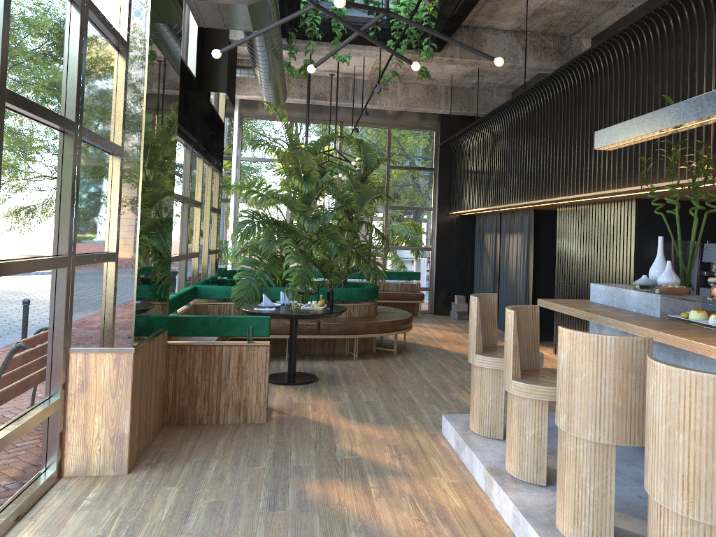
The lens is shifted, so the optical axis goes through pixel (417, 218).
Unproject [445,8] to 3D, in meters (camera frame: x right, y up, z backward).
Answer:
(0.30, 2.30, -6.80)

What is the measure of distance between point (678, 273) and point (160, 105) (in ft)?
12.6

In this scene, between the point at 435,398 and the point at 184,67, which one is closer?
the point at 435,398

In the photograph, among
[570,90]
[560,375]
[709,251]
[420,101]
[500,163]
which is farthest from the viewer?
[420,101]

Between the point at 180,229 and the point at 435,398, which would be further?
the point at 180,229

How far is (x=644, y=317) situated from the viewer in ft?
13.6

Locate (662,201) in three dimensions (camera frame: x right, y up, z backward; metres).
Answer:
(2.63, 0.19, -6.65)

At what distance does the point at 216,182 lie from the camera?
25.6ft

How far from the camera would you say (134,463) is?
4.00m

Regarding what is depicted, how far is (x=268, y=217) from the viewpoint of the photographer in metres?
8.42

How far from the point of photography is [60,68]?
3658 millimetres

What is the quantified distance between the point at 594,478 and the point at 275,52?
18.8 ft

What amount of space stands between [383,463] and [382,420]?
986mm

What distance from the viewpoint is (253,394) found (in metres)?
4.95

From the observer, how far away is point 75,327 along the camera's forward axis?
381 centimetres

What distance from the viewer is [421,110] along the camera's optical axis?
1195 centimetres

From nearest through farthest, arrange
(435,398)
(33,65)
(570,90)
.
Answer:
1. (33,65)
2. (435,398)
3. (570,90)

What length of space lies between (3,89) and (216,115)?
16.6ft

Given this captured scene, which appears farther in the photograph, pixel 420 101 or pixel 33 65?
pixel 420 101

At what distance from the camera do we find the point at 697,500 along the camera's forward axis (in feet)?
6.61

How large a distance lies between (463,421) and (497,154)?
18.5 feet

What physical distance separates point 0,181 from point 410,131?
33.0ft

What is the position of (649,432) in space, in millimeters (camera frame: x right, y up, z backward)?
(834, -767, -2229)
